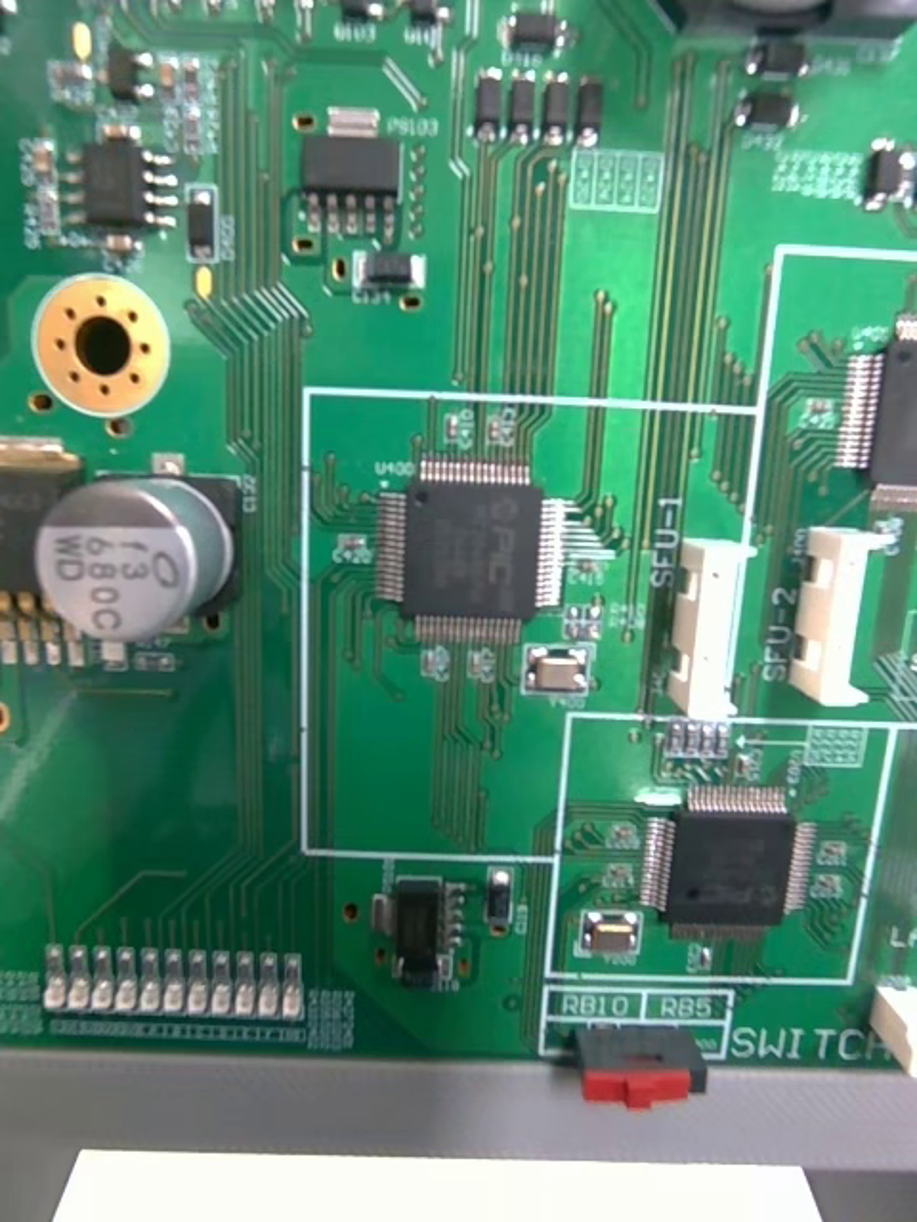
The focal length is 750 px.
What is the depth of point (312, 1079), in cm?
6.5
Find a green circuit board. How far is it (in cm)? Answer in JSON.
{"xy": [434, 722], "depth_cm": 5.8}
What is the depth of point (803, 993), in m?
0.06
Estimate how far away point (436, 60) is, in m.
0.05
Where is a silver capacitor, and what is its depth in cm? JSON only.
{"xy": [104, 558], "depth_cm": 4.5}
